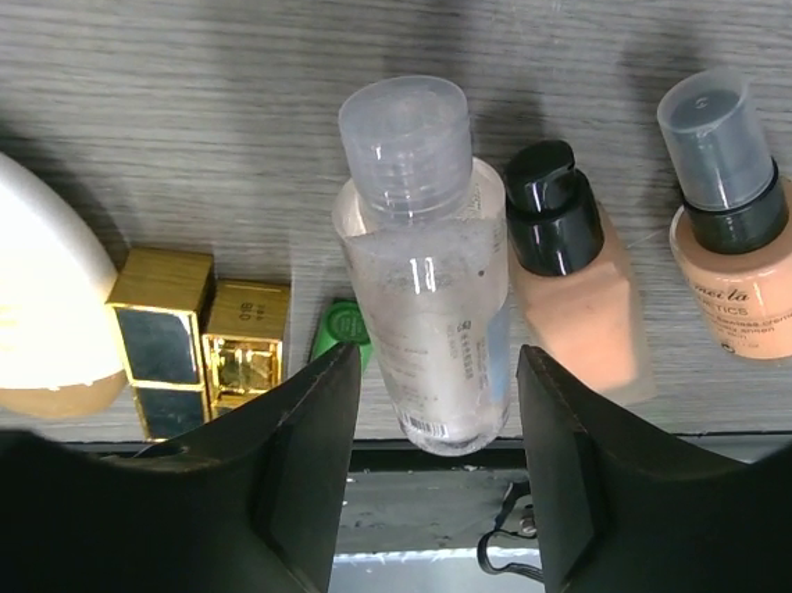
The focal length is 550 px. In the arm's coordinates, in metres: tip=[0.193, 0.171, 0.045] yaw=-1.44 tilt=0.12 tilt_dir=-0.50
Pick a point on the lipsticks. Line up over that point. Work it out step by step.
Lipsticks: at (160, 332)
Spot straight below the gripper: (436, 355)
Error right in the picture ~ -0.077 m
Error up in the picture ~ 0.002 m
Picture right, in the arm's axes = (cos(yaw), sin(yaw)) = (cos(-1.44), sin(-1.44)) = (0.130, -0.991)
Picture up, in the arm's axes = (-sin(yaw), cos(yaw)) = (0.991, 0.130)
Move = error right * picture right + error up * picture up = -0.077 * (0.130, -0.991) + 0.002 * (0.991, 0.130) = (-0.008, 0.077) m
New position = tip + move = (0.193, 0.171) + (-0.008, 0.077) = (0.185, 0.248) m
Length of the move = sqrt((-0.008)**2 + 0.077**2) = 0.077 m
Lined up already (within 0.02 m)? 0.077 >= 0.02, so no
